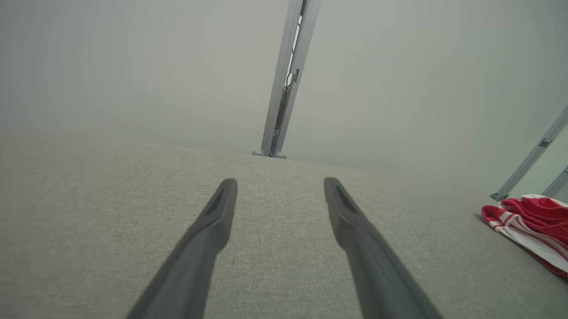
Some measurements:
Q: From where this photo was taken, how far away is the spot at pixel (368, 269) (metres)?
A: 0.062 metres.
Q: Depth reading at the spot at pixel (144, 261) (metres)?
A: 0.177 metres.
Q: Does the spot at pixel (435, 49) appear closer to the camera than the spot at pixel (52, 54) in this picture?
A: No.
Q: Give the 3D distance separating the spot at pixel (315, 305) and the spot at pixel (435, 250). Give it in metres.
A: 0.186 metres.
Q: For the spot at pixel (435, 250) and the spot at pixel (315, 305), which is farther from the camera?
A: The spot at pixel (435, 250).
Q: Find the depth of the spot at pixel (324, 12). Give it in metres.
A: 0.522 metres.
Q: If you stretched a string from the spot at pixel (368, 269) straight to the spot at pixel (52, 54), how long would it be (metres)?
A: 0.761 metres.
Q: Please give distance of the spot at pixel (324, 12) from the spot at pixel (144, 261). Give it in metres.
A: 0.615 metres.
